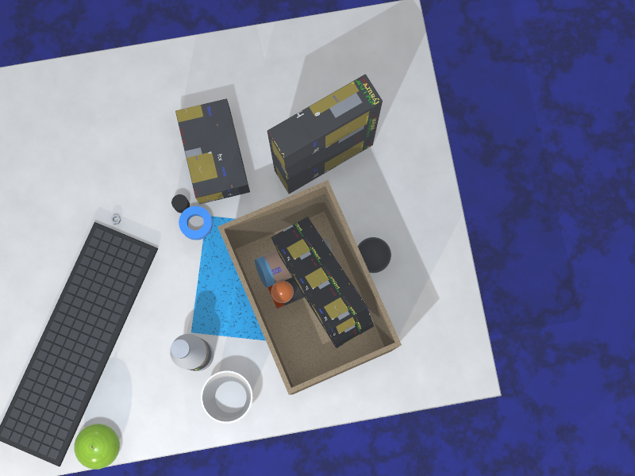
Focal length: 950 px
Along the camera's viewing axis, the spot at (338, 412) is 1.74 m out.
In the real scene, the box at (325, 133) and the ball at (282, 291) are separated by 0.30 m, point to point.
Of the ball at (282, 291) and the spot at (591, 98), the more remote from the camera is the spot at (591, 98).
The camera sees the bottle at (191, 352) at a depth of 1.56 m.
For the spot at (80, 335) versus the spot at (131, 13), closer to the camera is the spot at (80, 335).
